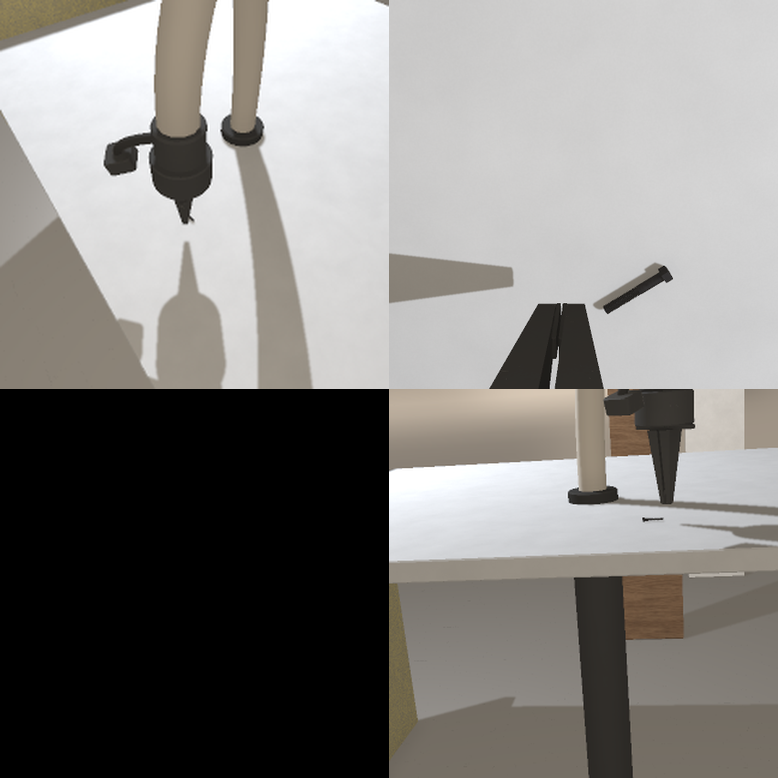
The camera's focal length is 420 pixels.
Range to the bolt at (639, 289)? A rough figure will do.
17 centimeters

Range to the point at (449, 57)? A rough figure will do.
15 centimeters

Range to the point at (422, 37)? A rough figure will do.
15 centimeters

